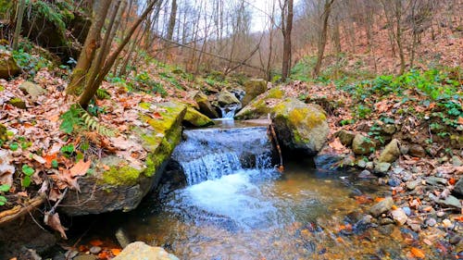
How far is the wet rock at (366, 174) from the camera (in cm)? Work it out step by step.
Edge pixels: (358, 176), (374, 176)
Real size ≈ 34.4 cm
Apparent size = 374 - 358 = 16 px
Focal length ≈ 260 px
Distance = focal length × real size / apparent size = 260 × 34.4 / 16 = 559.0 cm
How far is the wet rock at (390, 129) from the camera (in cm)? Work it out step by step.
Edge pixels: (382, 129), (396, 129)
Real size ≈ 32.6 cm
Apparent size = 396 - 382 = 14 px
Distance = focal length × real size / apparent size = 260 × 32.6 / 14 = 605.4 cm
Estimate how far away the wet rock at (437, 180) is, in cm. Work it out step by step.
Edge pixels: (425, 180), (447, 180)
Real size ≈ 37.4 cm
Apparent size = 447 - 425 = 22 px
Distance = focal length × real size / apparent size = 260 × 37.4 / 22 = 442.0 cm
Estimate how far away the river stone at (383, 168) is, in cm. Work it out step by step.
Edge pixels: (374, 167), (390, 167)
Real size ≈ 33.8 cm
Apparent size = 390 - 374 = 16 px
Distance = focal length × real size / apparent size = 260 × 33.8 / 16 = 549.2 cm
